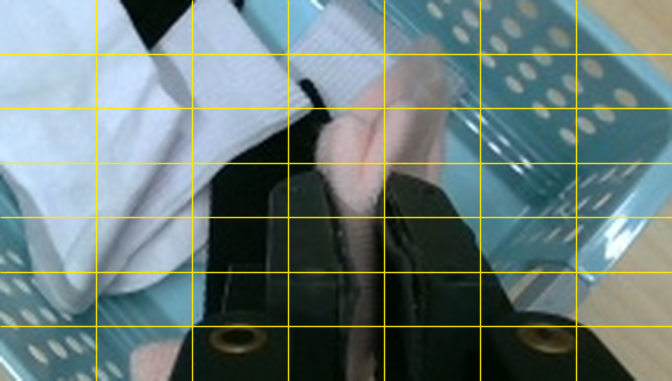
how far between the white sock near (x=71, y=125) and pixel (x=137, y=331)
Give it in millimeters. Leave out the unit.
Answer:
90
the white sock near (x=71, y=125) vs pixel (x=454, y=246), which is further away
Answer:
white sock near (x=71, y=125)
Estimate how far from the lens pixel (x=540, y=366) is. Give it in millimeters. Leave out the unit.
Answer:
68
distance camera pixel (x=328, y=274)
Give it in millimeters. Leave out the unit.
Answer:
78
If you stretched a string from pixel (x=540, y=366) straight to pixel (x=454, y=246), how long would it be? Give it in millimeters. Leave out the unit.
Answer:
21
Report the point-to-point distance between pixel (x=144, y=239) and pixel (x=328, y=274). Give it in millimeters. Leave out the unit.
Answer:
208
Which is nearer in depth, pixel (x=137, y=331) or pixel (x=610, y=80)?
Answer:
pixel (x=610, y=80)
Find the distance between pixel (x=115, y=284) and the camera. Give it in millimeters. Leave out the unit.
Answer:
273
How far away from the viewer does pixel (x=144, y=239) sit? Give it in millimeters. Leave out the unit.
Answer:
271
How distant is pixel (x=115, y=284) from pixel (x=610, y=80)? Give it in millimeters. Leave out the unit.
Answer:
199
